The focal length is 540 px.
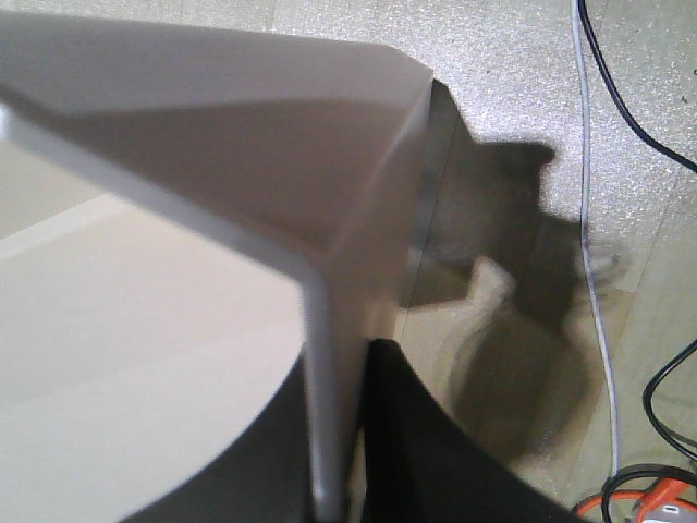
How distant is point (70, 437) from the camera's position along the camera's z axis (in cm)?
24.8

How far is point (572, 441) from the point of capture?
696 millimetres

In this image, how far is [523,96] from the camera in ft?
2.080

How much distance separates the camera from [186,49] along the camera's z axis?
0.159 meters

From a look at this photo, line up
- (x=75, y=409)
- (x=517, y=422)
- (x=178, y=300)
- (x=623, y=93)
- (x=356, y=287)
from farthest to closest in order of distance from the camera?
(x=517, y=422)
(x=623, y=93)
(x=178, y=300)
(x=75, y=409)
(x=356, y=287)

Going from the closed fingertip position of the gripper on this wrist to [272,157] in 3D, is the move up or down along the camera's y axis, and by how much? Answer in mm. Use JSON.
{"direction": "up", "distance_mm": 47}

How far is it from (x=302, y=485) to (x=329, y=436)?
0.013 m

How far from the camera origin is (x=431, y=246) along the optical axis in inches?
27.03

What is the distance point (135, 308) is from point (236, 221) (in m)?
0.253

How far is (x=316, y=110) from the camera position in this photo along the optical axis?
15.2cm

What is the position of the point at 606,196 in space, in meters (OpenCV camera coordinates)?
(0.298, -0.053, 0.639)

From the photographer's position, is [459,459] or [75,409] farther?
[75,409]

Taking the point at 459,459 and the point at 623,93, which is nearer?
the point at 459,459

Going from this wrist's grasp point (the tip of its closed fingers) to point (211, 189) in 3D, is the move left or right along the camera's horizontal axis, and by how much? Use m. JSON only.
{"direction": "left", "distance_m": 0.021}

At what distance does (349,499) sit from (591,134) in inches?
23.96

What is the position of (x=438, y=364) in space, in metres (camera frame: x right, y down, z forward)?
(0.116, 0.162, 0.718)

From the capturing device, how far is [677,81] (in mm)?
601

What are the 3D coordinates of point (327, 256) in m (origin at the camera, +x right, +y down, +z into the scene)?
(-0.003, 0.002, 0.077)

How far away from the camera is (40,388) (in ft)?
0.857

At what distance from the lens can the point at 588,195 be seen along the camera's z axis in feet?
2.108

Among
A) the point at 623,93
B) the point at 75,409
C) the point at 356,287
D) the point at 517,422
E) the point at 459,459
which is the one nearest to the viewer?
the point at 459,459

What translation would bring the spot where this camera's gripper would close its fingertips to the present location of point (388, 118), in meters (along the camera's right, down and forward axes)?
(0.013, -0.072, 0.063)

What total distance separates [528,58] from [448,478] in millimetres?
635

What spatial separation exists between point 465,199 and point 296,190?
0.596 m

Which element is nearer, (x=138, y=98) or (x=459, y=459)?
(x=459, y=459)

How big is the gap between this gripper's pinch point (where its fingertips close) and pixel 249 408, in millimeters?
149

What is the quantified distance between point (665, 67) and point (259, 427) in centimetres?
67.0
